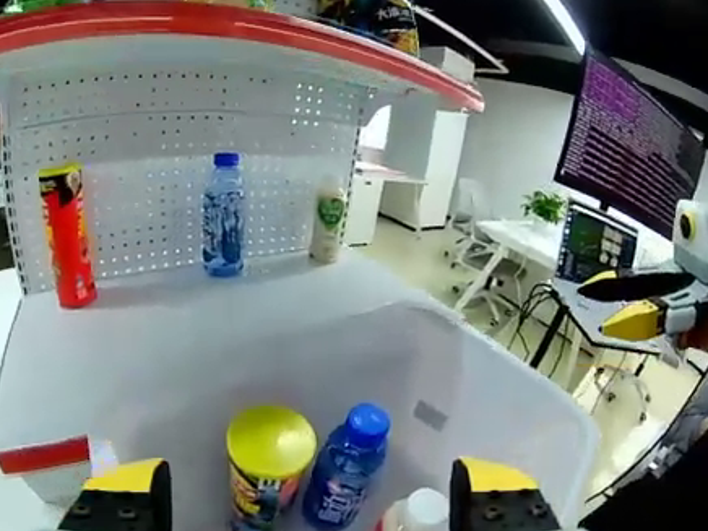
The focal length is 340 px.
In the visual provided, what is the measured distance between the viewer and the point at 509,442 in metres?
0.35

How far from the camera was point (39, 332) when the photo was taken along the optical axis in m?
0.31

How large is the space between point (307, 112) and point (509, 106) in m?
4.92

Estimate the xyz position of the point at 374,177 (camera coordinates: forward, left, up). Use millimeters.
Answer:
(3296, -211, 862)

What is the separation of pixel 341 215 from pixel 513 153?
4.70m

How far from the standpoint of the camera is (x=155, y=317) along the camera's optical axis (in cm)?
40.9

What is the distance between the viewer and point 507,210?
4597 mm

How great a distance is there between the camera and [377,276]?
668mm

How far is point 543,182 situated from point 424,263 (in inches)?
91.86

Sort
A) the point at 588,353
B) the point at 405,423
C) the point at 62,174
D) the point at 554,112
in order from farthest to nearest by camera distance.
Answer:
the point at 554,112 → the point at 588,353 → the point at 405,423 → the point at 62,174

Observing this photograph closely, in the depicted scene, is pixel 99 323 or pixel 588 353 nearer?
pixel 99 323

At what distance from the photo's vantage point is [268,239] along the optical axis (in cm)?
68.9

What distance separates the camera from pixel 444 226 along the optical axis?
492.5 cm

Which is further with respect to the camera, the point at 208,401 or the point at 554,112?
the point at 554,112

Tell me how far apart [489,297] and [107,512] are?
285.9 cm

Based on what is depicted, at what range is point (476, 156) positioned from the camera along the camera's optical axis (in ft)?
16.05

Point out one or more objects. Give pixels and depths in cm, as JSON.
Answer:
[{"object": "white plastic shopping basket", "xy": [494, 377], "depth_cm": 37.4}, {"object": "yellow-lidded snack can", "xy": [267, 471], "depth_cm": 20.7}, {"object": "blue-capped blue drink bottle", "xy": [345, 466], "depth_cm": 27.2}, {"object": "white counter", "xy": [185, 336], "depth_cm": 38.7}, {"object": "red tube", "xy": [72, 234], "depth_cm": 34.6}]

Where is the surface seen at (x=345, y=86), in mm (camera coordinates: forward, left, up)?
(648, 8, 374)
